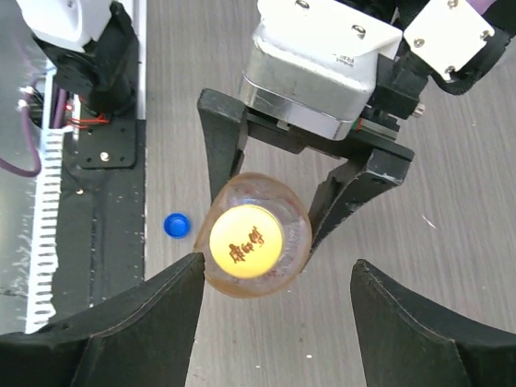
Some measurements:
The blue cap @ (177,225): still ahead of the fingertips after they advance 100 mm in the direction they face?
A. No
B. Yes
B
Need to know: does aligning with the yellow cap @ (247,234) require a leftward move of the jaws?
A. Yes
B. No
A
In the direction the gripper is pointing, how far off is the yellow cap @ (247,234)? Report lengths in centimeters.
0.7 cm.
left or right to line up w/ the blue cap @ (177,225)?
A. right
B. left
B
